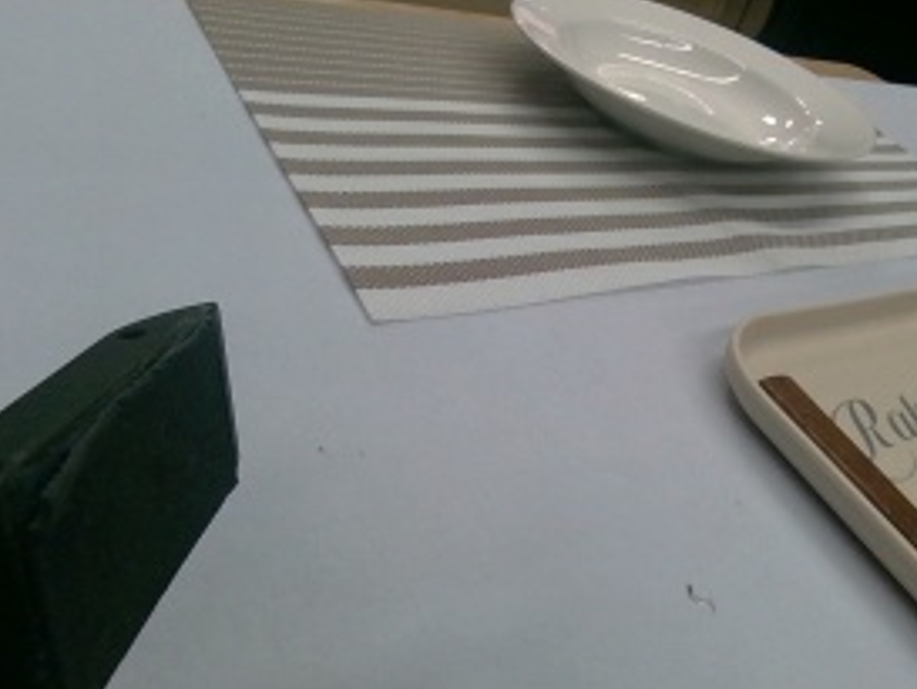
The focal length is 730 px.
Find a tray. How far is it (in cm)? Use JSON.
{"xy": [871, 354], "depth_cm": 27.7}
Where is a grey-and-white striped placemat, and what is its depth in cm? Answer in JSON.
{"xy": [485, 199], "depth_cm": 29.0}
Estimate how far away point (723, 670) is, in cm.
15.9
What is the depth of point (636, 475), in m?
0.197
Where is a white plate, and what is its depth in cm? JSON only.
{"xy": [710, 92], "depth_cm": 45.5}
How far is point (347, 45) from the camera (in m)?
0.380
